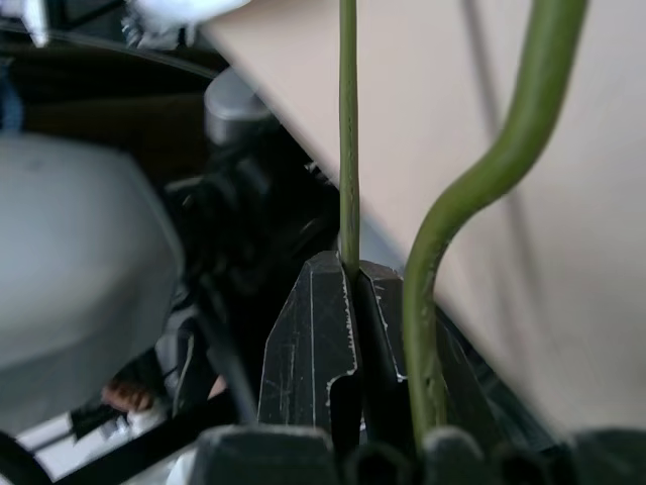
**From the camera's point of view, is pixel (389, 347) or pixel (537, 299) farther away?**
Pixel (537, 299).

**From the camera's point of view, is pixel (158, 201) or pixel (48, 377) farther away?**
Pixel (158, 201).

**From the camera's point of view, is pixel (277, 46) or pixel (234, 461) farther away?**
Pixel (277, 46).

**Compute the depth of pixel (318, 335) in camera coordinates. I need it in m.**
0.062 meters.

